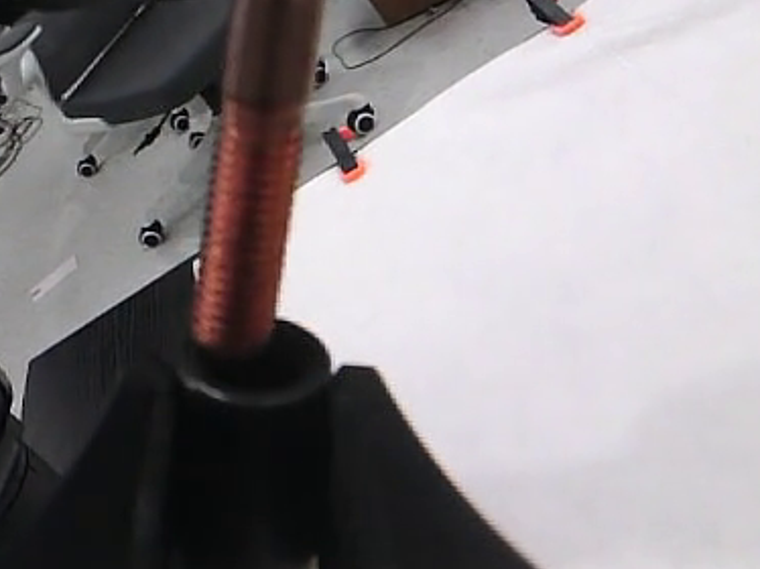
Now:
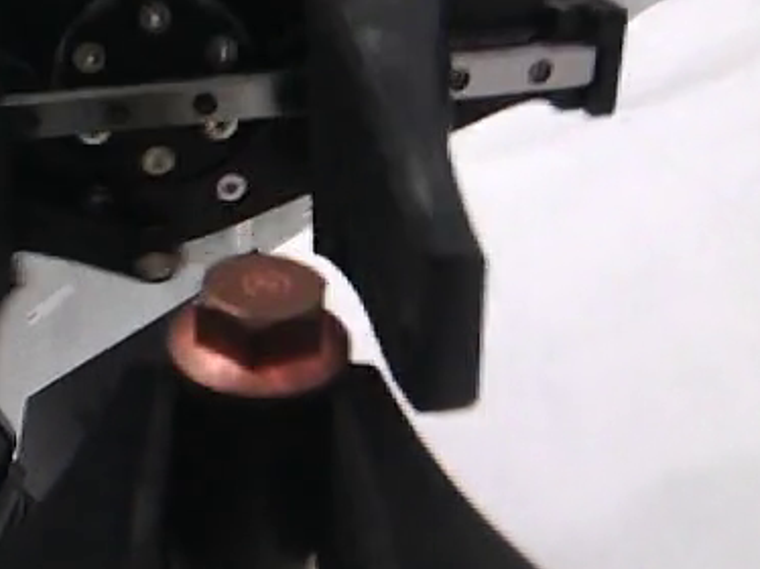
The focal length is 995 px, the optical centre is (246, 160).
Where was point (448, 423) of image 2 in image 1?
[457, 360]
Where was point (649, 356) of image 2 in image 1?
[664, 283]
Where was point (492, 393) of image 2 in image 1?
[502, 327]
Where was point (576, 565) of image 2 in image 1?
[594, 495]
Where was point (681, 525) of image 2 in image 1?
[703, 450]
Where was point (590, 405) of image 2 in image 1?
[604, 334]
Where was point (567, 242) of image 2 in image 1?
[576, 174]
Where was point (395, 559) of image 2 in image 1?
on the gripper
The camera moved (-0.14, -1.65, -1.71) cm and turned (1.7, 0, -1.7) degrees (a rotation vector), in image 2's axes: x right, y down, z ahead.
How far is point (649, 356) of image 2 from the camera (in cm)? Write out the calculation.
Same point in image 1: (664, 283)
Lens distortion: small
With the camera's turn undone = (664, 283) rotated by (-1.7, 0, 1.7) degrees = (662, 326)
Disparity in y = 326 − 356 = -30 px
Pixels from centre = 326 − 160 = 166 px
Depth = (focal length × move down − pixels from centre × move ahead) / disparity = (995 × (-1.65) − 166 × (-1.71)) / (-30) = (-1641.75 − (-283.86)) / (-30) = -1357.89 / (-30) = 45.3 cm
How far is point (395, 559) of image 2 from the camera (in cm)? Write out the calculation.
Same point in image 1: it moves with the camera, so can't triangulate
Depth by eye ≈ 8.3 cm
